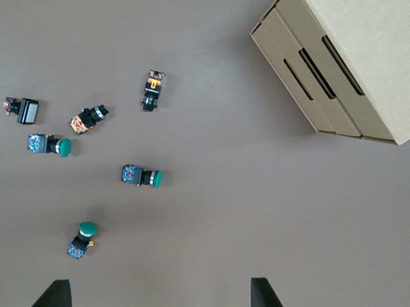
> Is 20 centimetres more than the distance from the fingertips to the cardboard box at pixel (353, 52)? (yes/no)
No
